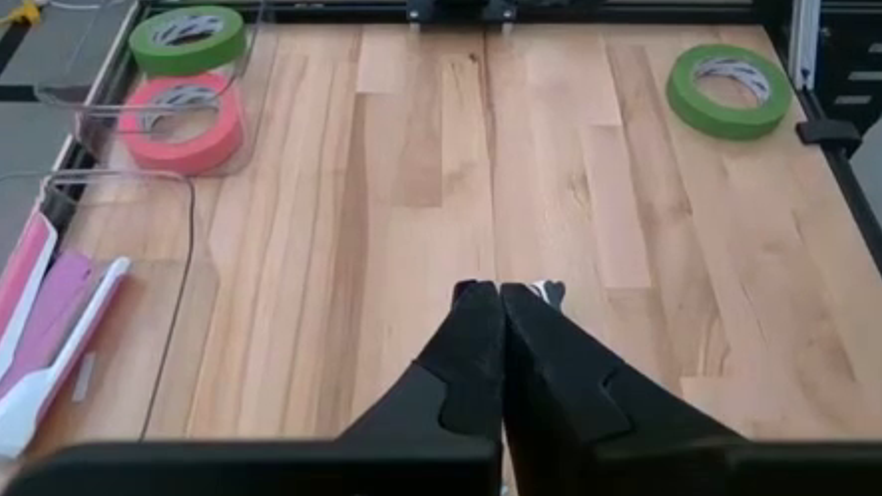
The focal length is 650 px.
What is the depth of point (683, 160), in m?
0.635
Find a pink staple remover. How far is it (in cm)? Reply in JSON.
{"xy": [36, 327], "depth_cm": 47.3}
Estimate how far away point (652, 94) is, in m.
0.690
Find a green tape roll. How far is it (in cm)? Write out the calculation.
Location: (731, 122)
Edge pixels: (671, 73), (786, 111)
Size in the image = √((786 − 671)² + (111 − 73)²) = 121 px
Actual size ≈ 12.0 cm
Distance from the camera = focal length × actual size ÷ size in the image = 650 × 12.0 ÷ 121 = 64.5 cm
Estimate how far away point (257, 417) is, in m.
0.480
